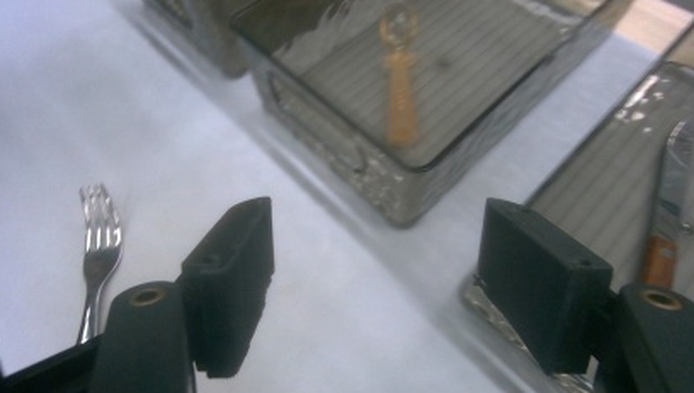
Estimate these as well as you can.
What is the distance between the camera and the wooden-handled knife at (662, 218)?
Approximately 23.0 centimetres.
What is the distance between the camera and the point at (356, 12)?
Approximately 29.5 centimetres.
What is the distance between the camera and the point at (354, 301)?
Approximately 21.8 centimetres.
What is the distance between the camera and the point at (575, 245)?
Approximately 7.4 centimetres.
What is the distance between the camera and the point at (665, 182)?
Approximately 24.1 centimetres.
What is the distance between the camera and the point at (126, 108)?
Approximately 29.2 centimetres.
